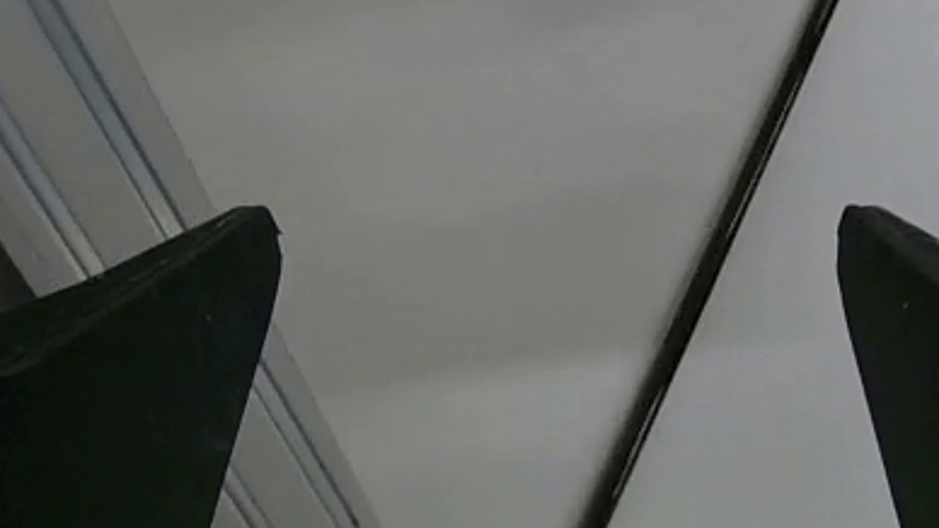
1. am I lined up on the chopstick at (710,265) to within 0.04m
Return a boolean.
false
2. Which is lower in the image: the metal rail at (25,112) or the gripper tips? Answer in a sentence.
The gripper tips are lower in the image.
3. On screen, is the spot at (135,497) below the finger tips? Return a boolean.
True.
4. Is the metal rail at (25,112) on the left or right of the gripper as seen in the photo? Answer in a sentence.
Measured against the claw, the metal rail at (25,112) lies left.
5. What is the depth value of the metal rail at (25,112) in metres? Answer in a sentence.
The estimated depth of the metal rail at (25,112) from the camera is 0.242m.
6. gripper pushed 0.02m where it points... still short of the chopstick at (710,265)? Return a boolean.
true
